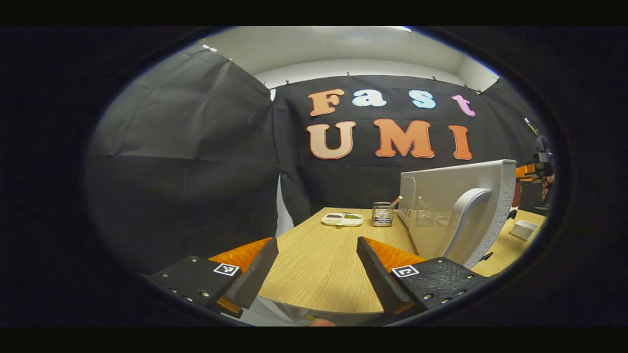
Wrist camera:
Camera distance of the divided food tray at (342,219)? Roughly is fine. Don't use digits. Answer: Sixty-one centimetres
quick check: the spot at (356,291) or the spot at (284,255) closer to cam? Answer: The spot at (356,291)
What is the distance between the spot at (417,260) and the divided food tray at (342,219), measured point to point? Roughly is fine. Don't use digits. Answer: Fifty-four centimetres
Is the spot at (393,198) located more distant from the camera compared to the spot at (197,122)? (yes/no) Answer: Yes
